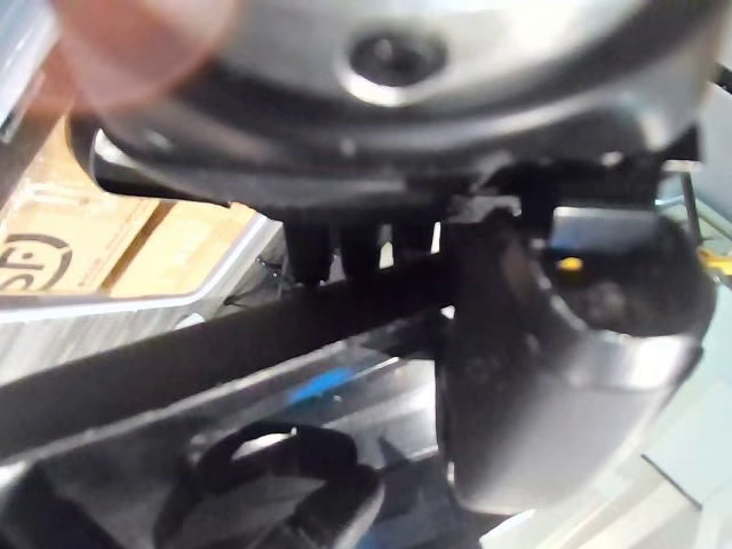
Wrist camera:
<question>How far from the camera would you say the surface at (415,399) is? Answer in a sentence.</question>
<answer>It's about 10.4 cm away.</answer>
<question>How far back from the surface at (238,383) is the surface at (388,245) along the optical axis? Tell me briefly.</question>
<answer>Around 4.9 cm deeper.</answer>
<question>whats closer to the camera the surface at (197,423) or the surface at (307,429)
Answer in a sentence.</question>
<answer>It looks like the surface at (197,423) is nearer.</answer>
